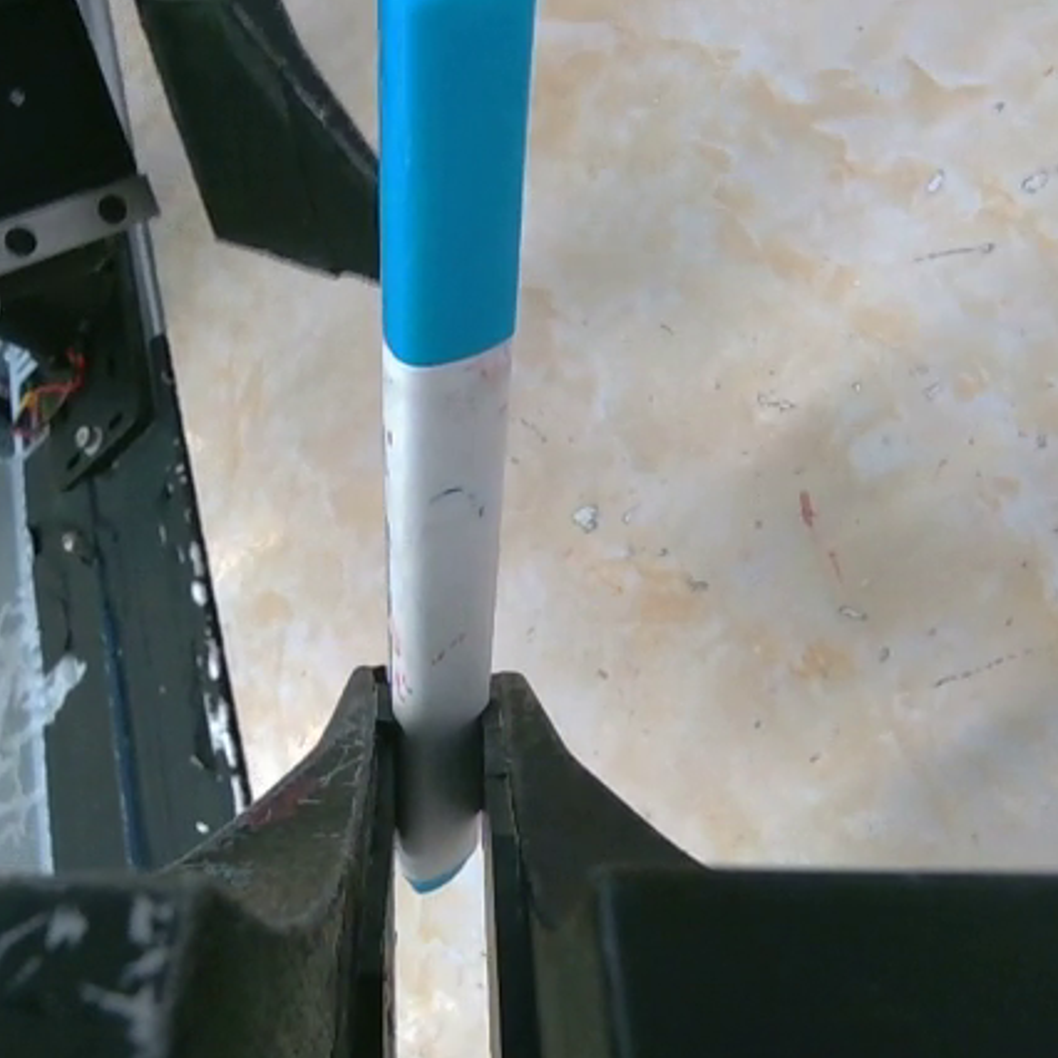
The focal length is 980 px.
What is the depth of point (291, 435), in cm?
39.3
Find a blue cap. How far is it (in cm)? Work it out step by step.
Location: (458, 13)
Edge pixels: (381, 160), (525, 160)
Size in the image = 525 - 381 = 144 px
Physical size ≈ 1.1 cm
Distance from the camera = focal length × physical size / size in the image = 980 × 1.1 / 144 = 7.5 cm
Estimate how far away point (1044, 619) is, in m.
0.215
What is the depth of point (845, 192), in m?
0.268
